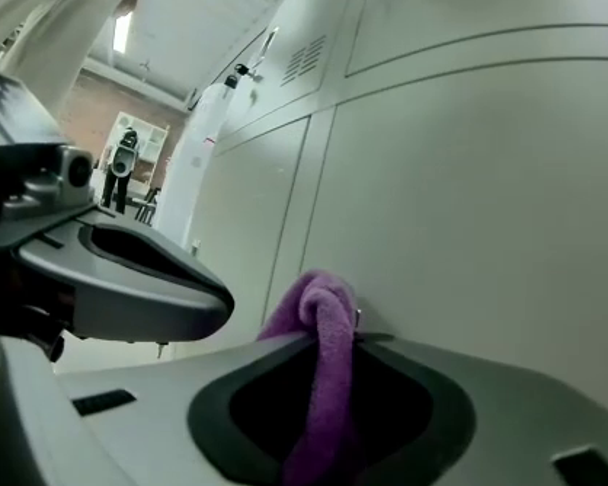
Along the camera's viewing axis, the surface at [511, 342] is 6 cm out.
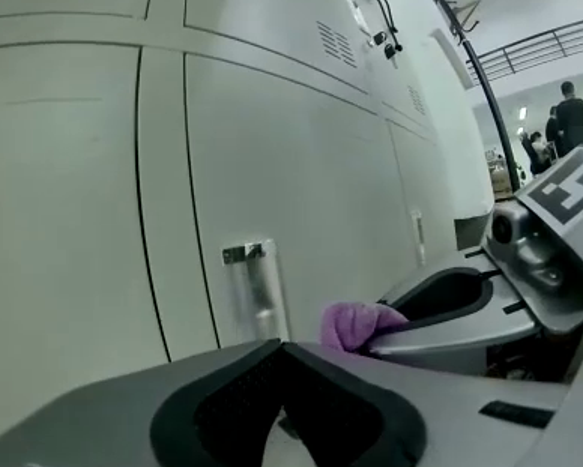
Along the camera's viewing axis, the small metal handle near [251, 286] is 15 cm out.
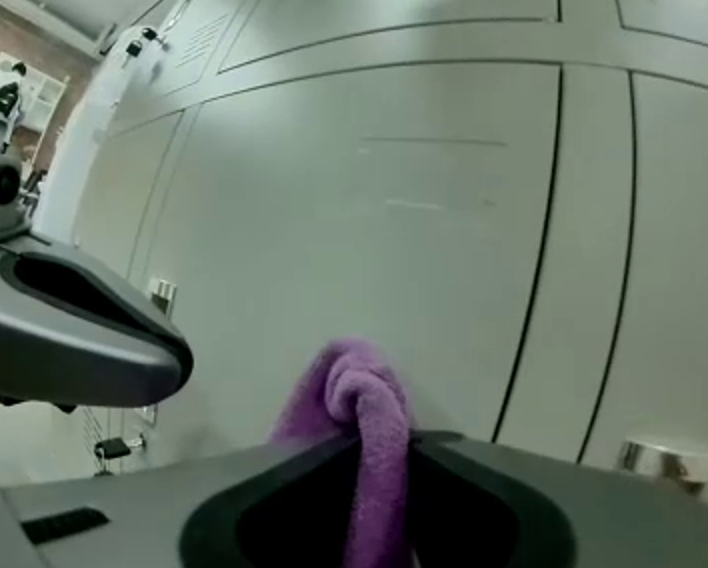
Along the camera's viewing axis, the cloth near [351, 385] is 11 cm out.
